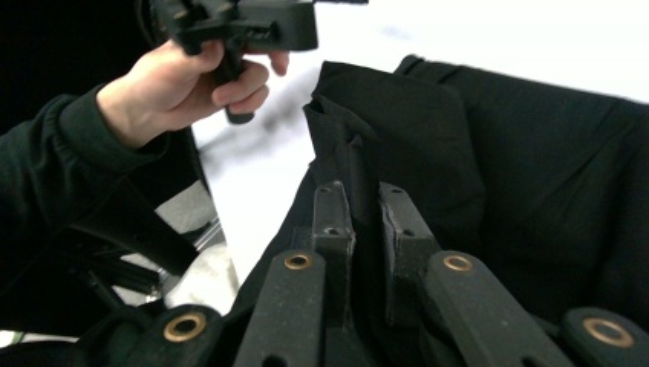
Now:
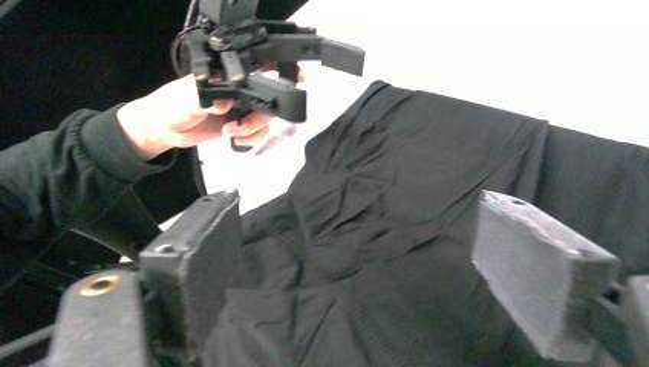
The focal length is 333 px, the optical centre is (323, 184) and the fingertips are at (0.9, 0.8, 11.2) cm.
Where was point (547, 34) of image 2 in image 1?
out of view
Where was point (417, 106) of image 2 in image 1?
[466, 82]
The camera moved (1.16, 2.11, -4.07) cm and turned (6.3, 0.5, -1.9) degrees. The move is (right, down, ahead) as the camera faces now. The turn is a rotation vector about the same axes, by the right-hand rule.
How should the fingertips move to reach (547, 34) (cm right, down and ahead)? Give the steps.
Same point in image 1: out of view, so can't triangulate
Estimated depth ≈ 21.8 cm
Right of the camera ≈ 14.8 cm
Down from the camera ≈ -10.0 cm
Offset = (right, down, depth) − fingertips = (14.8, -10.0, 21.8) − (0.9, 0.8, 11.2) = (13.9, -10.8, 10.6) cm
Between the fingers? no
